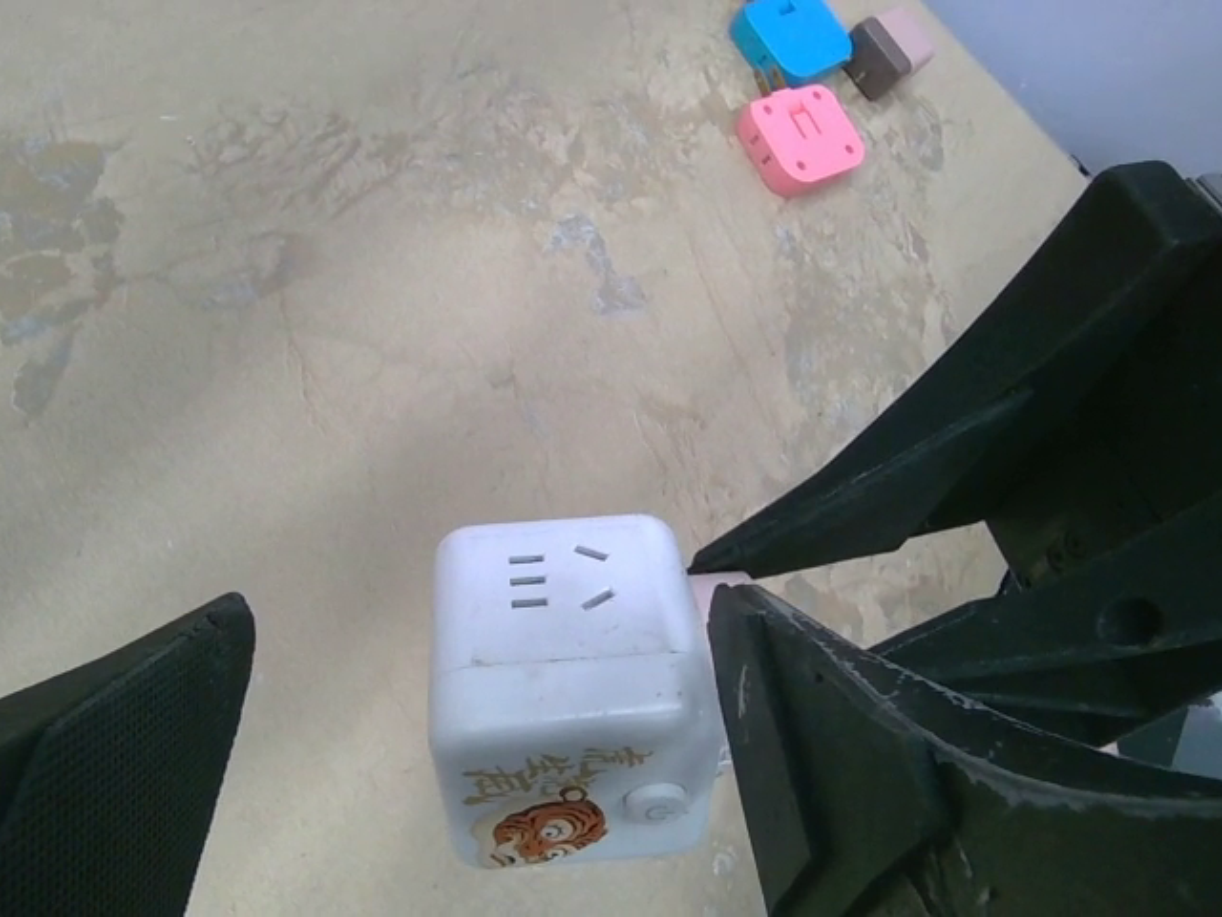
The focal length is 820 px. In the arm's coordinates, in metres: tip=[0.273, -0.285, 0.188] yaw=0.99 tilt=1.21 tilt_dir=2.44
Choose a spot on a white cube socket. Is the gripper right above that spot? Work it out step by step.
White cube socket: at (573, 686)
Where the gripper would land: (464, 619)
Offset right in the picture ≈ 0.018 m
Offset up in the picture ≈ -0.015 m
Picture right, in the arm's axes = (cos(yaw), sin(yaw)) = (cos(0.99), sin(0.99)) = (0.549, 0.836)
Picture up, in the arm's axes = (-sin(yaw), cos(yaw)) = (-0.836, 0.549)
Move = offset right * picture right + offset up * picture up = 0.018 * (0.549, 0.836) + (-0.015) * (-0.836, 0.549) = (0.022, 0.007) m
Goal = tip + move = (0.273, -0.285) + (0.022, 0.007) = (0.295, -0.278) m
Distance to move = sqrt(0.022^2 + 0.007^2) = 0.023 m
Lined up (within 0.02 m)? 0.023 >= 0.02, so no
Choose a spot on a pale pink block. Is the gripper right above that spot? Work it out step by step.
Pale pink block: at (797, 134)
Where the gripper would land: (464, 619)
Offset right in the picture ≈ 0.206 m
Offset up in the picture ≈ 0.293 m
Picture right, in the arm's axes = (cos(yaw), sin(yaw)) = (cos(0.99), sin(0.99)) = (0.549, 0.836)
Picture up, in the arm's axes = (-sin(yaw), cos(yaw)) = (-0.836, 0.549)
Move = offset right * picture right + offset up * picture up = 0.206 * (0.549, 0.836) + 0.293 * (-0.836, 0.549) = (-0.132, 0.333) m
Goal = tip + move = (0.273, -0.285) + (-0.132, 0.333) = (0.141, 0.048) m
Distance to move = sqrt((-0.132)^2 + 0.333^2) = 0.358 m
Lined up (within 0.02 m)? 0.358 >= 0.02, so no
